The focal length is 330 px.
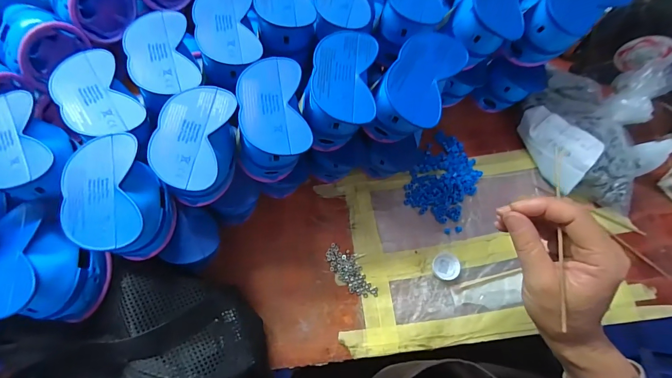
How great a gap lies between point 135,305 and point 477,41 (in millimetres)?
433

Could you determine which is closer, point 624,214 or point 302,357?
point 302,357

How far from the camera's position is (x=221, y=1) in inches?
12.87

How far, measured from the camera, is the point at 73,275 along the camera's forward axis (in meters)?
0.287

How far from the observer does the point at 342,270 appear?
0.391 m

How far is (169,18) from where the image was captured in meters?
0.326

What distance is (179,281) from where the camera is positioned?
0.325m

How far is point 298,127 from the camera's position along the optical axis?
0.283 meters

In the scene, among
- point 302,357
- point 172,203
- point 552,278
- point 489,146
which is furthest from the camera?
point 489,146

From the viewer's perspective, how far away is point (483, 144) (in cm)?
46.3

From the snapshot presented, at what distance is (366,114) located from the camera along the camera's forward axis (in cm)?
28.5

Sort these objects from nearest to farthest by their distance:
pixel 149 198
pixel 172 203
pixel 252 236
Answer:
pixel 149 198, pixel 172 203, pixel 252 236

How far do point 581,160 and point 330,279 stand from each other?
1.100 ft

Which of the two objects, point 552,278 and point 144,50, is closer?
point 552,278

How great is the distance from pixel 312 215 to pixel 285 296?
0.342 ft

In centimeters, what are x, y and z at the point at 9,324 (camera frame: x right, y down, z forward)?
(-32.6, 13.5, 32.6)

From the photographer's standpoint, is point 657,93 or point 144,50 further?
point 657,93

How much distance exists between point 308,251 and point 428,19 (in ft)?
0.934

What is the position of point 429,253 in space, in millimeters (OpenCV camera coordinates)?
(114, 78, 399)

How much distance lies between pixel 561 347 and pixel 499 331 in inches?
4.51

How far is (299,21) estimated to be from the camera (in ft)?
1.047

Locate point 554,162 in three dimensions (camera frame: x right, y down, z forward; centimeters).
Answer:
(27.5, -3.3, 41.3)

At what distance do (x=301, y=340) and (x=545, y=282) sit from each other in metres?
0.252
